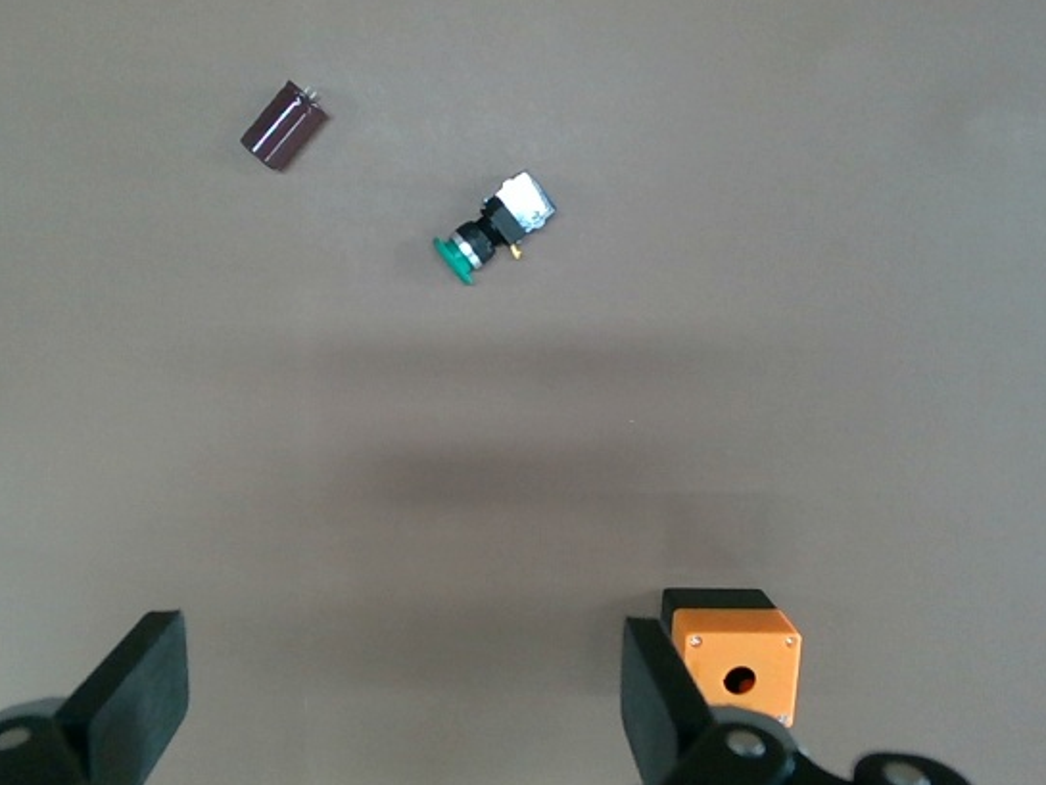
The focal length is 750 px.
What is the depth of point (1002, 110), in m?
0.485
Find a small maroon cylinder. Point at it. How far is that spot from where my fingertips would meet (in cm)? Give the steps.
Where the fingertips would meet: pixel (410, 632), depth: about 16.4 cm
Small maroon cylinder: pixel (290, 119), depth: about 47.2 cm
Ahead = object depth - fingertip depth = 47.2 - 16.4 = 30.8 cm
Right of the fingertips: about -9.7 cm
Down from the fingertips: about -21.4 cm
Total distance = sqrt(ahead^2 + right^2 + down^2) = sqrt(30.8^2 + (-9.7)^2 + (-21.4)^2) = 38.7 cm
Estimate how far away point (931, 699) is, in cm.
56.4
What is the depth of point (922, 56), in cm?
48.0
